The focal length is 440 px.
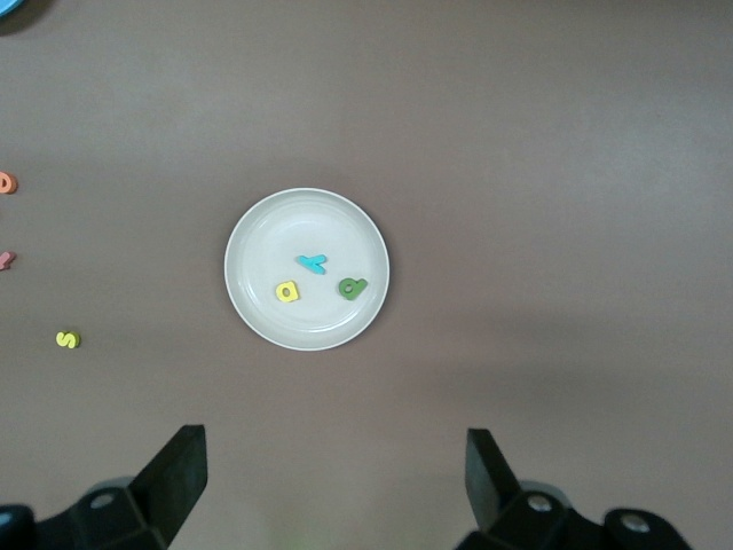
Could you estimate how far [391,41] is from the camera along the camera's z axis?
0.509 meters

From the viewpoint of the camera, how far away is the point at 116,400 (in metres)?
0.592

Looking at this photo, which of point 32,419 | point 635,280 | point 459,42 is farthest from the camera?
point 32,419

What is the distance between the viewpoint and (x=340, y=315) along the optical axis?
0.563 m

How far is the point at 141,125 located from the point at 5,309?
302 millimetres

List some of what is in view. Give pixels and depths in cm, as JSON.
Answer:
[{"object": "beige plate", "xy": [254, 300], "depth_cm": 55.8}]

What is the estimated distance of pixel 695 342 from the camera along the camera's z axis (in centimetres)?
57.6

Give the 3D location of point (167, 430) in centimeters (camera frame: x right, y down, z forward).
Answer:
(-27.5, 20.9, 60.0)

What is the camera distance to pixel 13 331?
574 millimetres

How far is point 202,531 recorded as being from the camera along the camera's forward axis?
2.067ft

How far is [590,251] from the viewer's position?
0.554 metres

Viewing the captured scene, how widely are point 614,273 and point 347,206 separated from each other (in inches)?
13.68

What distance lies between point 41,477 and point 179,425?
0.703 ft

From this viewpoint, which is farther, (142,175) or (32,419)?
(32,419)

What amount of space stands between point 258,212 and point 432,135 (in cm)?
22.7

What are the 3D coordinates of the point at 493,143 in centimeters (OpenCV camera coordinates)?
(14.8, -15.9, 53.0)

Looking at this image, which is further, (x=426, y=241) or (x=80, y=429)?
(x=80, y=429)

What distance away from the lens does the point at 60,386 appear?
0.588 metres
